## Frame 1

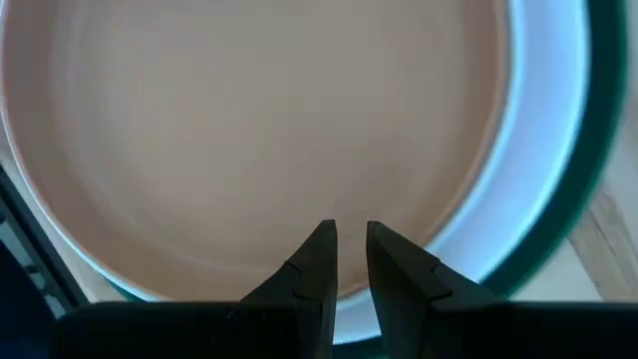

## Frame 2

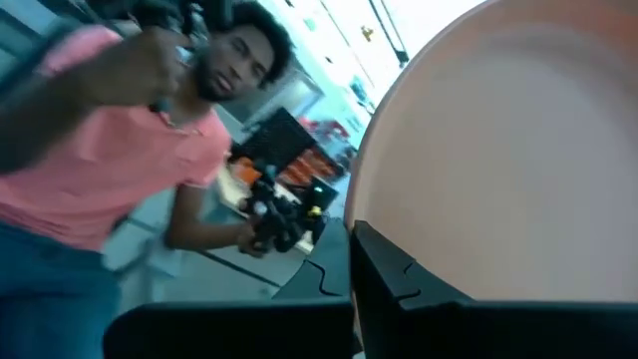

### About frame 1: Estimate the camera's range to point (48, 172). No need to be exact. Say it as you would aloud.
One hundred forty-five millimetres.

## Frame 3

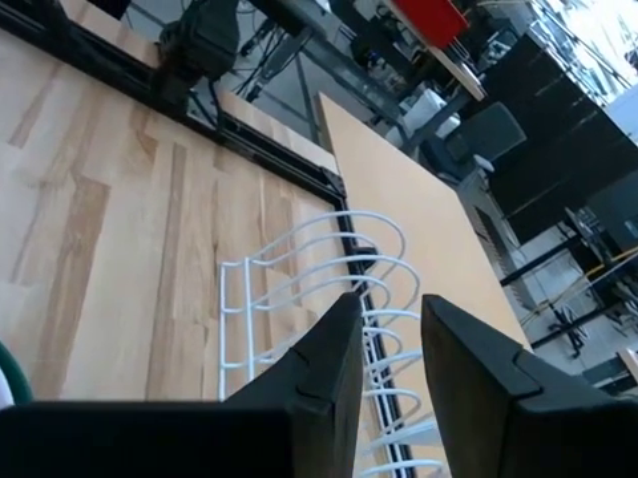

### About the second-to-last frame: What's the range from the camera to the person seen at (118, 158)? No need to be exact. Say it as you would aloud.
Six hundred sixty-eight millimetres.

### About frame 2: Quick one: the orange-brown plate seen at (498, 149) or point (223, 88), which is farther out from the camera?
Point (223, 88).

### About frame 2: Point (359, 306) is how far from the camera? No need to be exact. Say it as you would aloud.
Ninety millimetres.

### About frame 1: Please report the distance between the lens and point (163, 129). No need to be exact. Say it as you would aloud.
One hundred fifty-six millimetres.

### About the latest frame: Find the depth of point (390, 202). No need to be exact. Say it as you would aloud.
One thousand one hundred twenty-one millimetres.

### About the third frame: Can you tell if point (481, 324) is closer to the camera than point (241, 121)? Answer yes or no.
Yes.

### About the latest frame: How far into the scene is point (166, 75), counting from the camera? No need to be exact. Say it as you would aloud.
Six hundred forty-six millimetres.

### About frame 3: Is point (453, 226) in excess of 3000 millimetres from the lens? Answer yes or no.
No.

